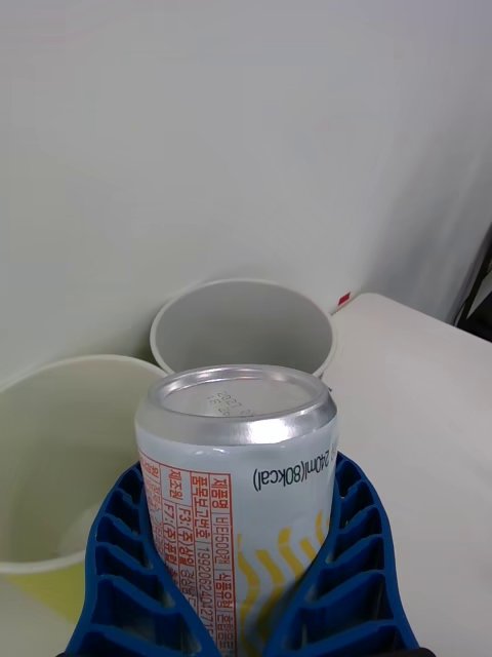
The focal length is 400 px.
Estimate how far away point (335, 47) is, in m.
0.485
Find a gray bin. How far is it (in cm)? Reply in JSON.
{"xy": [244, 324], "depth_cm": 55.4}
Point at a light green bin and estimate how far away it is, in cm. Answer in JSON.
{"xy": [62, 412], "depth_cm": 42.7}
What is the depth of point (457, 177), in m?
0.918
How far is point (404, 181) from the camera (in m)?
0.759
